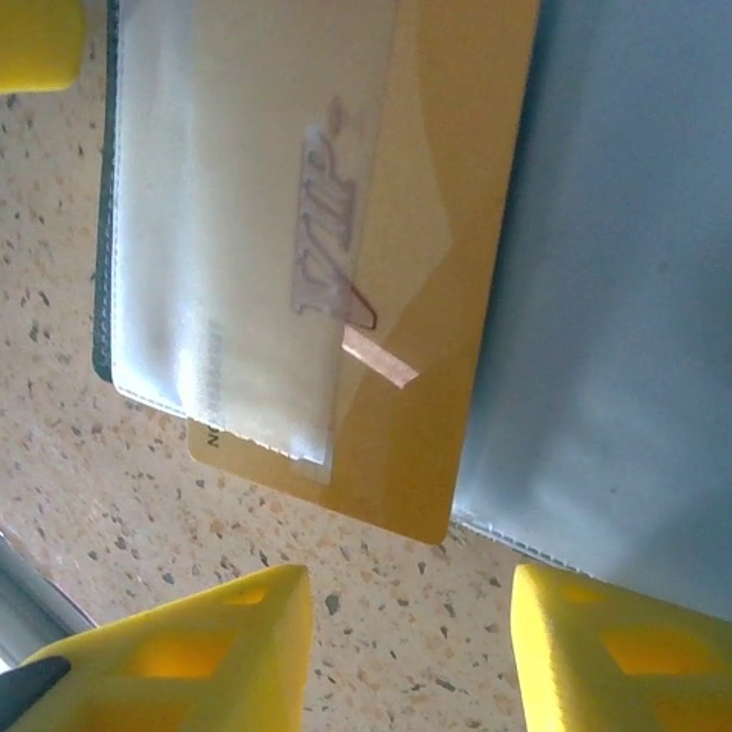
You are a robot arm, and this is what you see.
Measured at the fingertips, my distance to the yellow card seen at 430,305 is 4.5 cm.
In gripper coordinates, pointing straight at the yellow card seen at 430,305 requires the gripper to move up.
